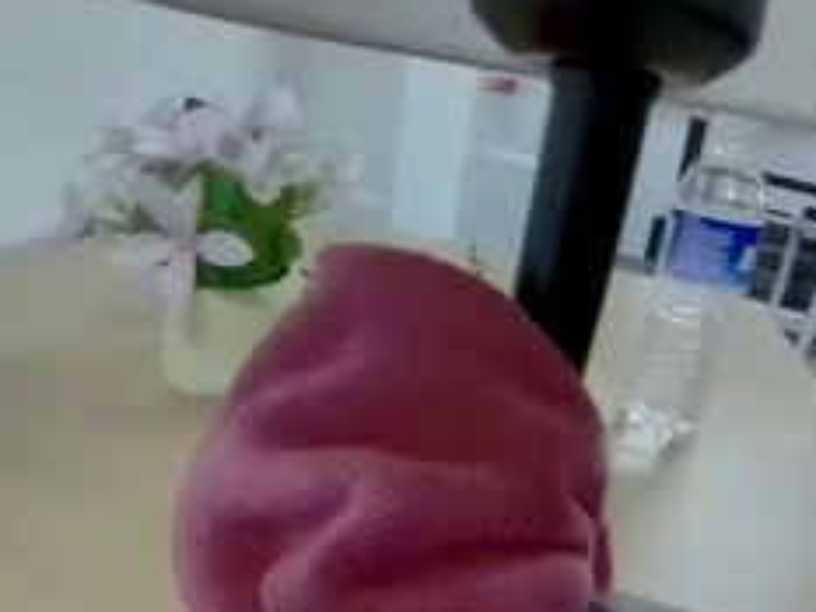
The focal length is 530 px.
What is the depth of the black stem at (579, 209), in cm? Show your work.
True span: about 1.5 cm
Opposite edges: (533, 199), (622, 220)
Span in pixels = sqrt((622 - 533)^2 + (220 - 199)^2) = 91 px
Depth = focal length * true span / span in pixels = 530 * 1.5 / 91 = 8.7 cm
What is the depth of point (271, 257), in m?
0.312
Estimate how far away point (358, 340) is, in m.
0.081
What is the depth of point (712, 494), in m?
0.309
